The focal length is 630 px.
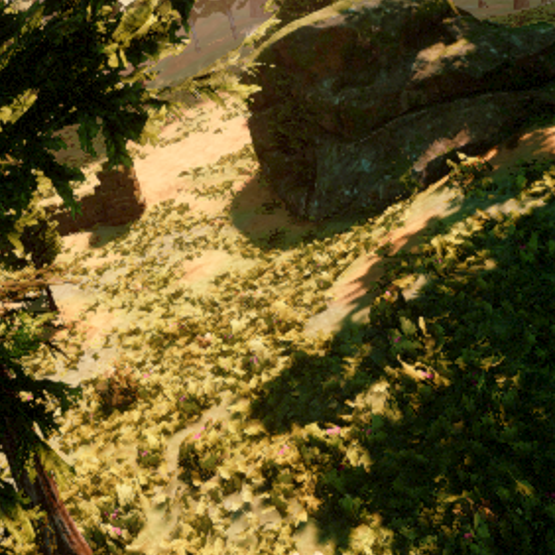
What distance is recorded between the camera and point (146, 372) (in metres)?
12.2

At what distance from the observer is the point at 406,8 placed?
14.6 meters

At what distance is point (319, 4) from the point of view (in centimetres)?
1965

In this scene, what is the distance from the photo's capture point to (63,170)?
474 centimetres

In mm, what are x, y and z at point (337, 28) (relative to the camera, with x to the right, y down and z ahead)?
(1420, -5926, 14760)

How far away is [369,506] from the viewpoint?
8.98 m

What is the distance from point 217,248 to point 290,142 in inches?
131

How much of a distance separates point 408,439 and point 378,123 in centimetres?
817

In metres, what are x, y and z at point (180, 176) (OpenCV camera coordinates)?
(-3.65, -3.77, 23.08)

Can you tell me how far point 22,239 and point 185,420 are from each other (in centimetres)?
675

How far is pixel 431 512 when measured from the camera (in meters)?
8.59

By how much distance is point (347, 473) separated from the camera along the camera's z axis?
30.5 ft

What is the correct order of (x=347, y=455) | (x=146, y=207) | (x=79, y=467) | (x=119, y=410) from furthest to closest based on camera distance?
(x=146, y=207), (x=119, y=410), (x=79, y=467), (x=347, y=455)

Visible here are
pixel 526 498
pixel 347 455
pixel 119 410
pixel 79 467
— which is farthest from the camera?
pixel 119 410

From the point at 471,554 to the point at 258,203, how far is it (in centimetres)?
1207

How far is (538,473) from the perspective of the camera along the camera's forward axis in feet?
27.6

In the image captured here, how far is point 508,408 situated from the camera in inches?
361

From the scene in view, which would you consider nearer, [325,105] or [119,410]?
[119,410]

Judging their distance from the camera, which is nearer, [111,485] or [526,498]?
[526,498]

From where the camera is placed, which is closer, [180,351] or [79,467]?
[79,467]

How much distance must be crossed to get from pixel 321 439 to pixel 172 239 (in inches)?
376

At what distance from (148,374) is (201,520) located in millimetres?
3440

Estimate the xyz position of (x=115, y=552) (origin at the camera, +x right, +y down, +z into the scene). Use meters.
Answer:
(-2.28, 3.61, 9.15)
